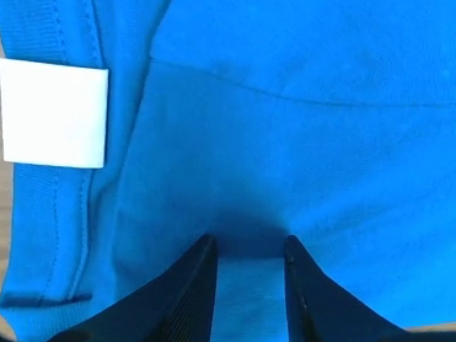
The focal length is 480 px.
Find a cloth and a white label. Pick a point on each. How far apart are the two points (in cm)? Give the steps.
Cloth: pixel (402, 76), depth ≈ 12.7 cm
White label: pixel (52, 103), depth ≈ 11.9 cm
Difference across the image ≈ 9.0 cm
Depth difference = 12.7 - 11.9 = 0.8 cm
Total distance = sqrt(difference across the image^2 + depth difference^2) = sqrt(9.0^2 + 0.8^2) = 9.0 cm
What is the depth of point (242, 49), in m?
0.119
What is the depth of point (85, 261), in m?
0.143
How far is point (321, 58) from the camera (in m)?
0.123
